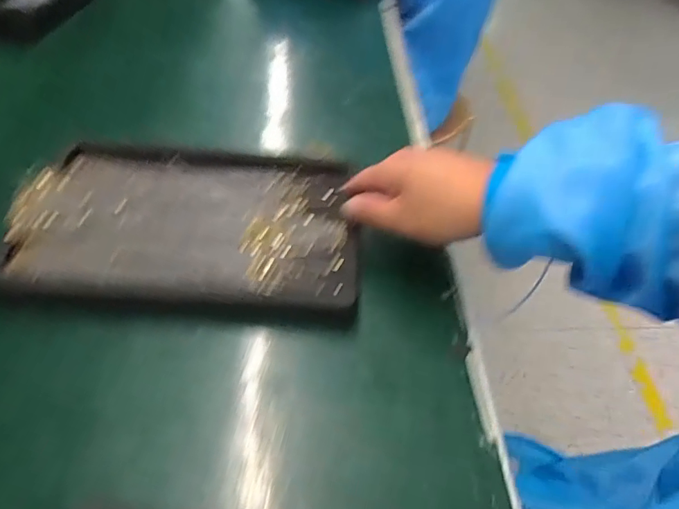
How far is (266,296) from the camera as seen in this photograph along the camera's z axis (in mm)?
345

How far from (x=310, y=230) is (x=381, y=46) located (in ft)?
1.812

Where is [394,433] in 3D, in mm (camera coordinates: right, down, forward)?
(34, 110, 307)

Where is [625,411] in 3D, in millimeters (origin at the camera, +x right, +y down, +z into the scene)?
(657, 360, 1124)

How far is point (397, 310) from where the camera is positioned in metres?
0.358

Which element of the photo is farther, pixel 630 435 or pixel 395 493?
pixel 630 435

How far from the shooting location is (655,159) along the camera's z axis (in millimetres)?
278

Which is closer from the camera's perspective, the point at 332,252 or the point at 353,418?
the point at 353,418

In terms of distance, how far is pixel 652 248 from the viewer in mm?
275

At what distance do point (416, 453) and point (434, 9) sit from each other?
755 mm

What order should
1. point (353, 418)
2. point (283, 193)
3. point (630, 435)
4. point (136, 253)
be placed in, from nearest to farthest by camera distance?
point (353, 418) → point (136, 253) → point (283, 193) → point (630, 435)

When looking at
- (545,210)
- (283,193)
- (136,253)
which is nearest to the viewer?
(545,210)

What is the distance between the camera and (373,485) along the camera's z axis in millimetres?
291

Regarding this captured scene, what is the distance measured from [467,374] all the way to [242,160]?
254 mm

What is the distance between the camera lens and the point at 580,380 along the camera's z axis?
1.167 m

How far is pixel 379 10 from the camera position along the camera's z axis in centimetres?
74.3

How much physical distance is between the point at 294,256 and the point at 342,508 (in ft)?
0.559

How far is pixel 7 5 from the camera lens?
575 millimetres

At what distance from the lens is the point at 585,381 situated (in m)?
1.163

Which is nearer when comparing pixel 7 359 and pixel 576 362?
pixel 7 359

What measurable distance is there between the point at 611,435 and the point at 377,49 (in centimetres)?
96.3

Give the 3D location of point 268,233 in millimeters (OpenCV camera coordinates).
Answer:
(-54, -16, 377)

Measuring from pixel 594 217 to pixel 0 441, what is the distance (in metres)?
0.403
